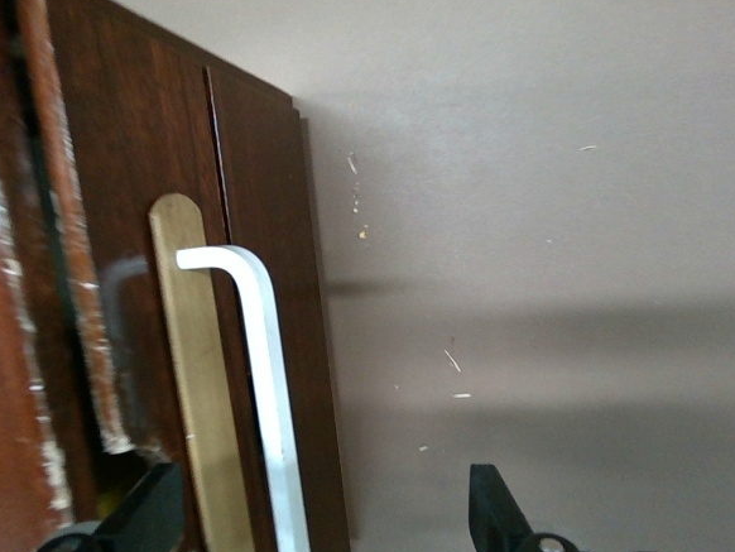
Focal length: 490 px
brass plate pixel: (x=196, y=361)
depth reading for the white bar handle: 17 cm
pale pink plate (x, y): pale pink plate not visible
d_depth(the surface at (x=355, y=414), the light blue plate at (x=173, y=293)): not found
